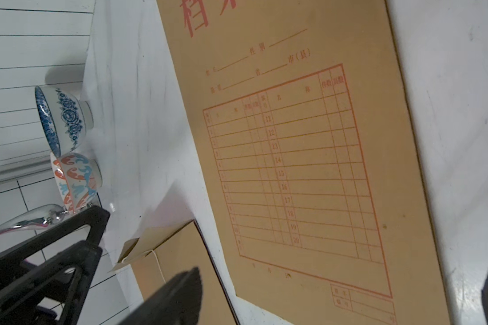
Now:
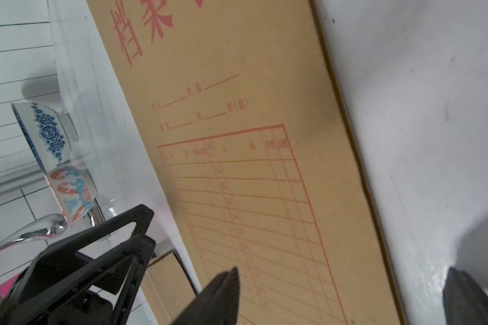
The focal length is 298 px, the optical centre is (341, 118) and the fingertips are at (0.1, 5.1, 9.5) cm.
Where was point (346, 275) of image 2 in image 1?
[383, 184]
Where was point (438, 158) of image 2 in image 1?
[464, 70]
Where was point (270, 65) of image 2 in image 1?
[336, 18]
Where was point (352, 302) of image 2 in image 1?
[386, 208]
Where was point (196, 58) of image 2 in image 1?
[265, 21]
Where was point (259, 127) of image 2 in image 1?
[318, 70]
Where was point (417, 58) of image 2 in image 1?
[452, 1]
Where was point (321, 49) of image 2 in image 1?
[382, 0]
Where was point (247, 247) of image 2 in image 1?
[286, 187]
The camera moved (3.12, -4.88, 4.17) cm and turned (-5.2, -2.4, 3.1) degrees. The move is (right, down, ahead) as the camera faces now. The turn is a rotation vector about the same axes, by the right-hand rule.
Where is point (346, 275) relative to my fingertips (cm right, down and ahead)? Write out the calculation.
Match in image 1: (383, 184)
Lens distortion: small
With the camera's turn undone = (383, 184) rotated by (5.2, 2.4, -3.1) degrees = (398, 154)
Shift in y = 154 − 275 = -121 px
Pixels from centre = 154 − 118 = 36 px
Depth = (focal length × move down − pixels from centre × move ahead) ÷ shift = (298 × (-4.88) − 36 × 4.17) ÷ (-121) = (-1454.24 − 150.12) ÷ (-121) = -1604.36 ÷ (-121) = 13.3 cm
Right of the camera ≈ 0.2 cm
Down from the camera ≈ 6.5 cm
Offset = (right, down, depth) − fingertips = (0.2, 6.5, 13.3) − (0.1, 5.1, 9.5) = (0.1, 1.4, 3.8) cm
Between the fingers? no
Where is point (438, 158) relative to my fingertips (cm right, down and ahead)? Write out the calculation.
Match in image 1: (464, 70)
Lens distortion: small
With the camera's turn undone = (464, 70) rotated by (5.2, 2.4, -3.1) degrees = (478, 33)
Shift in y = 33 − 158 = -125 px
Pixels from centre = 33 − 118 = -85 px
Depth = (focal length × move down − pixels from centre × move ahead) ÷ shift = (298 × (-4.88) − (-85) × 4.17) ÷ (-125) = (-1454.24 − (-354.45)) ÷ (-125) = -1099.79 ÷ (-125) = 8.8 cm
Right of the camera = (x − centre x) × depth ÷ focal length = (438 − 341) × 8.8 ÷ 298 = 2.9 cm
Down from the camera = (y − centre y) × depth ÷ focal length = (158 − 118) × 8.8 ÷ 298 = 1.2 cm
Offset = (right, down, depth) − fingertips = (2.9, 1.2, 8.8) − (0.1, 5.1, 9.5) = (2.8, -3.9, -0.7) cm
Between the fingers? no
